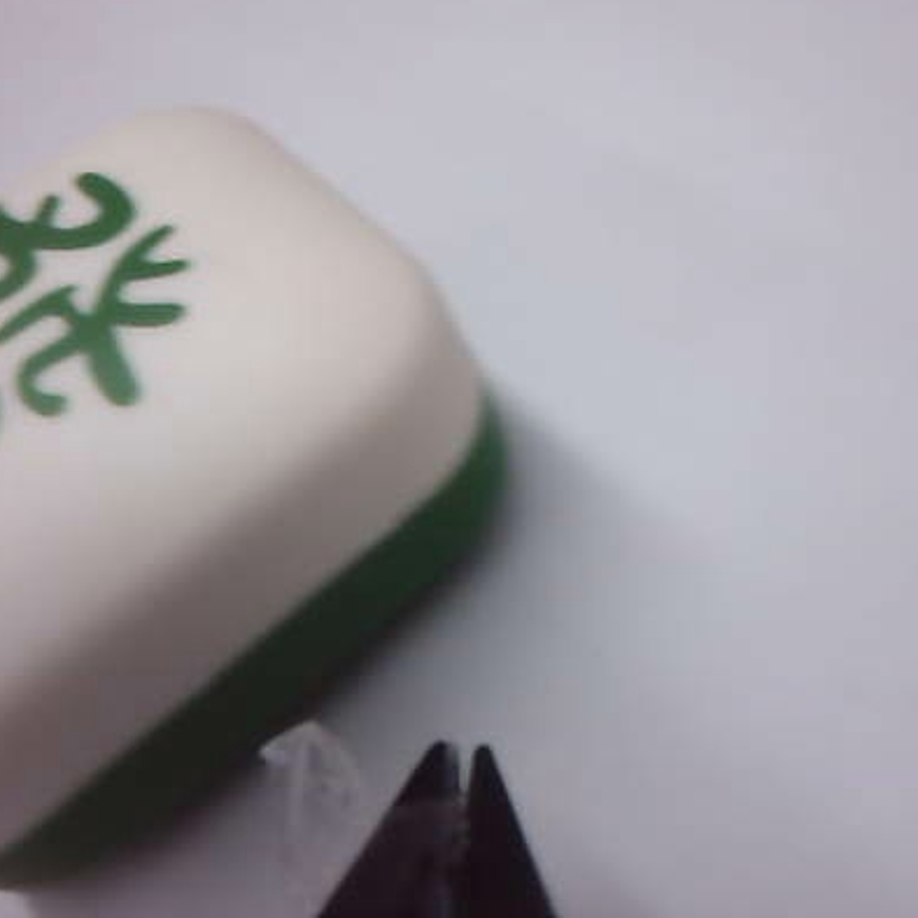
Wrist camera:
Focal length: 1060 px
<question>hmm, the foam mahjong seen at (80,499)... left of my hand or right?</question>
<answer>Left, judging by the image.</answer>
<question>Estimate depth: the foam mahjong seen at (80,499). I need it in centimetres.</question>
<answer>Somewhere near 12.8 cm.</answer>
